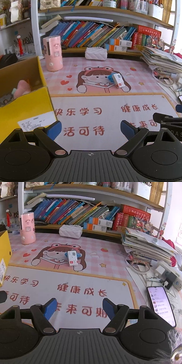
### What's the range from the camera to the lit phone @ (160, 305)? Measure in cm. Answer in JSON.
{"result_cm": 25.4}

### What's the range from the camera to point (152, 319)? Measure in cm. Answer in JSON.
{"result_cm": 7.0}

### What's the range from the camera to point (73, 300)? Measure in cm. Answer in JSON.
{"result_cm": 25.3}

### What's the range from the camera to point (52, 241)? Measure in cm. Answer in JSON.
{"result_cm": 50.4}

